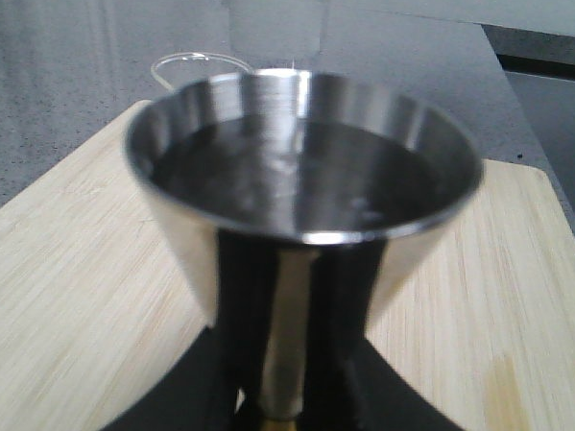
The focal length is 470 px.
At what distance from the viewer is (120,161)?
269 mm

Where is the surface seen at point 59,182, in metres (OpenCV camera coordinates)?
(-0.119, -0.017, 0.247)

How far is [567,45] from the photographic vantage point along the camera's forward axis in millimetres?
686

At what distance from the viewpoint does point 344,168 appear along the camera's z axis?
0.107 metres

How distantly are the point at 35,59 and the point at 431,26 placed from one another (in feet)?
1.643

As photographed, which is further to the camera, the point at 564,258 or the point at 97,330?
the point at 564,258

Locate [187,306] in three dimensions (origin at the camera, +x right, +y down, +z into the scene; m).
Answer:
(-0.040, 0.036, 0.189)

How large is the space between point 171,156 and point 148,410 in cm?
4.7

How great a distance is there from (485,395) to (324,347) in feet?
0.402

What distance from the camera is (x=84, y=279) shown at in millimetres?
195

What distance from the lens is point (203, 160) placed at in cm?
10.0

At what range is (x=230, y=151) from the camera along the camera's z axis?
104 millimetres

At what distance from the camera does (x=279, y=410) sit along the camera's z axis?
8.7cm

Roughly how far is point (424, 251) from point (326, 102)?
49mm

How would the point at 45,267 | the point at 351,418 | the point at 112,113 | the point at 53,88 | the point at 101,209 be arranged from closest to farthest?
the point at 351,418 → the point at 45,267 → the point at 101,209 → the point at 112,113 → the point at 53,88

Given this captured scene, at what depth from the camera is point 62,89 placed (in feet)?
1.259

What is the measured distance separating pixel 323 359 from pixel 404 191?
0.041 metres

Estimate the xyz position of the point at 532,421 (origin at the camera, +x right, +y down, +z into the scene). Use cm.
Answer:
(8.2, 6.9, 16.3)

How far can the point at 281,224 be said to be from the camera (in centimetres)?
10.9

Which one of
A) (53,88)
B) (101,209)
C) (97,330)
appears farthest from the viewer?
(53,88)

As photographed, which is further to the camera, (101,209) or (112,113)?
(112,113)

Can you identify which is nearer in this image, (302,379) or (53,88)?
(302,379)

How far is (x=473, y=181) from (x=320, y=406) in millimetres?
43
